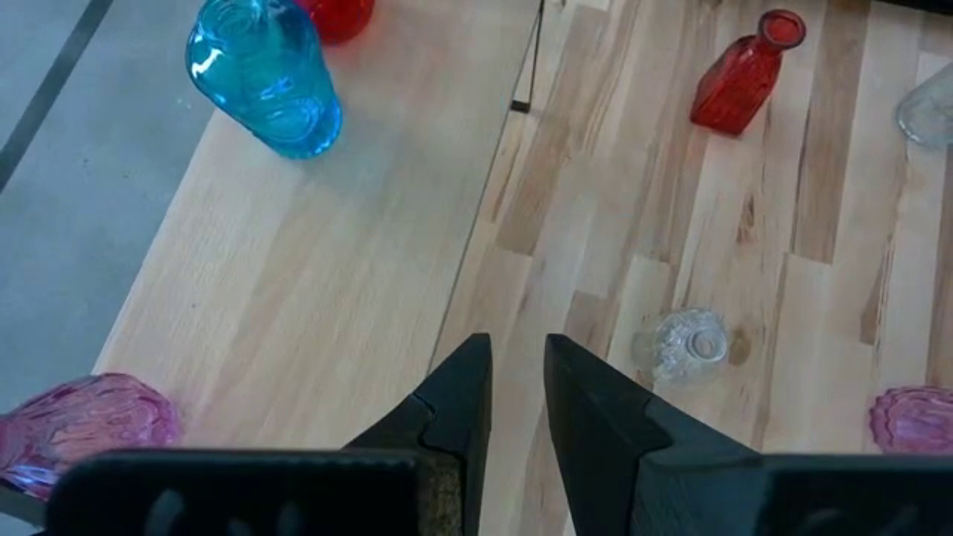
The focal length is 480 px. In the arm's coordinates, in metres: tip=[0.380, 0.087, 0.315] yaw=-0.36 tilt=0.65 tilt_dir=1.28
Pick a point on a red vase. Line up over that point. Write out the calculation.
Red vase: pixel (736, 84)
Where the gripper would land: (514, 404)
Gap right in the picture ≈ 0.203 m
Gap up in the picture ≈ 0.272 m
Picture right, in the arm's axes = (cos(yaw), sin(yaw)) = (cos(-0.36), sin(-0.36)) = (0.936, -0.352)
Picture up, in the arm's axes = (-sin(yaw), cos(yaw)) = (0.352, 0.936)
Move = gap right * picture right + gap up * picture up = 0.203 * (0.936, -0.352) + 0.272 * (0.352, 0.936) = (0.286, 0.183) m
Target = tip + move = (0.380, 0.087) + (0.286, 0.183) = (0.666, 0.270) m
Length of the move = sqrt(0.286^2 + 0.183^2) = 0.340 m
Lined up already (within 0.02 m)? 0.340 >= 0.02, so no
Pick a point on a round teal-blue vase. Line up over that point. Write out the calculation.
Round teal-blue vase: pixel (256, 67)
Where the gripper would land: (514, 404)
Gap right in the picture ≈ -0.124 m
Gap up in the picture ≈ 0.150 m
Picture right, in the arm's axes = (cos(yaw), sin(yaw)) = (cos(-0.36), sin(-0.36)) = (0.936, -0.352)
Picture up, in the arm's axes = (-sin(yaw), cos(yaw)) = (0.352, 0.936)
Move = gap right * picture right + gap up * picture up = -0.124 * (0.936, -0.352) + 0.150 * (0.352, 0.936) = (-0.063, 0.184) m
Target = tip + move = (0.380, 0.087) + (-0.063, 0.184) = (0.317, 0.271) m
Length of the move = sqrt((-0.063)^2 + 0.184^2) = 0.194 m
Lined up already (within 0.02 m)? 0.194 >= 0.02, so no
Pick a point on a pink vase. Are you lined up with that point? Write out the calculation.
Pink vase: pixel (104, 411)
Where the gripper would land: (514, 404)
Gap right in the picture ≈ -0.202 m
Gap up in the picture ≈ -0.011 m
Picture right, in the arm's axes = (cos(yaw), sin(yaw)) = (cos(-0.36), sin(-0.36)) = (0.936, -0.352)
Picture up, in the arm's axes = (-sin(yaw), cos(yaw)) = (0.352, 0.936)
Move = gap right * picture right + gap up * picture up = -0.202 * (0.936, -0.352) + (-0.011) * (0.352, 0.936) = (-0.193, 0.061) m
Target = tip + move = (0.380, 0.087) + (-0.193, 0.061) = (0.187, 0.148) m
Length of the move = sqrt((-0.193)^2 + 0.061^2) = 0.202 m
Lined up (within 0.02 m)? 0.202 >= 0.02, so no
